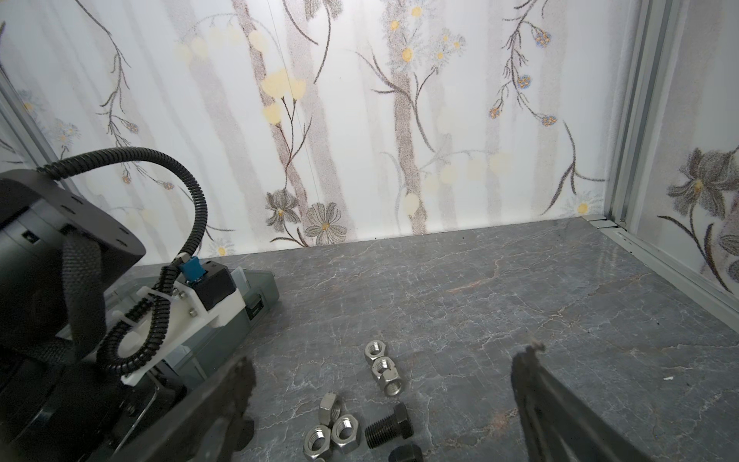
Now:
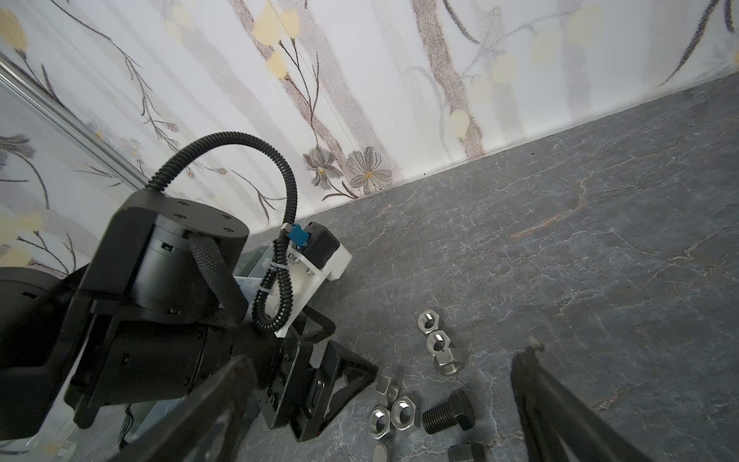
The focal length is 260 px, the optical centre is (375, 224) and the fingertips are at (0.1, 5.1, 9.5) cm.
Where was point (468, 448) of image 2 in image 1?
[412, 449]
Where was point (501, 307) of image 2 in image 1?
[437, 342]
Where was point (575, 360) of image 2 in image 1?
[492, 381]
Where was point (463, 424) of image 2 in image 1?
[405, 434]
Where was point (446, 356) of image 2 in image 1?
[392, 373]
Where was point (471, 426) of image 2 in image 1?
[411, 436]
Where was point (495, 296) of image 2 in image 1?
[433, 334]
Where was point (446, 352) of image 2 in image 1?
[392, 371]
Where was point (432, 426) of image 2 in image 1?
[375, 437]
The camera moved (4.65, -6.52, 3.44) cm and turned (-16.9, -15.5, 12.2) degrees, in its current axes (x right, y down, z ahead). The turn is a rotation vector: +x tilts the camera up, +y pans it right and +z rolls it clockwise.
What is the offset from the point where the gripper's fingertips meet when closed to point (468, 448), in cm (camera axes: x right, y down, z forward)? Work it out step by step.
Same point in image 1: (412, 449)
Lens distortion: small
Corrected for the turn = (412, 449) rotated by (16.9, 15.5, -12.2) degrees = (511, 335)
Parallax in y = 335 - 448 = -113 px
Pixels from centre = 335 - 224 = 111 px
Depth = (focal length · move down - pixels from centre · move ahead) / parallax = (260 · (-6.52) - 111 · 3.44) / (-113) = (-1695.2 - 381.84) / (-113) = -2077.04 / (-113) = 18.4 cm
Right of the camera ≈ 6.6 cm
Down from the camera ≈ 14.8 cm
Offset = (right, down, depth) - fingertips = (6.6, 14.8, 18.4) - (0.1, 5.1, 9.5) = (6.5, 9.7, 8.9) cm
If I closed now, would that point be between the fingertips? no
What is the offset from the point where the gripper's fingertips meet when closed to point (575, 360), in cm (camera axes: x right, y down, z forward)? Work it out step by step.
Same point in image 1: (492, 381)
Lens distortion: small
Corrected for the turn = (492, 381) rotated by (16.9, 15.5, -12.2) degrees = (596, 273)
Parallax in y = 273 - 360 = -87 px
Pixels from centre = 273 - 224 = 49 px
Depth = (focal length · move down - pixels from centre · move ahead) / parallax = (260 · (-6.52) - 49 · 3.44) / (-87) = (-1695.2 - 168.56) / (-87) = -1863.76 / (-87) = 21.4 cm
Right of the camera ≈ 16.4 cm
Down from the camera ≈ 10.5 cm
Offset = (right, down, depth) - fingertips = (16.4, 10.5, 21.4) - (0.1, 5.1, 9.5) = (16.3, 5.4, 11.9) cm
If I closed now, would that point be between the fingertips? no
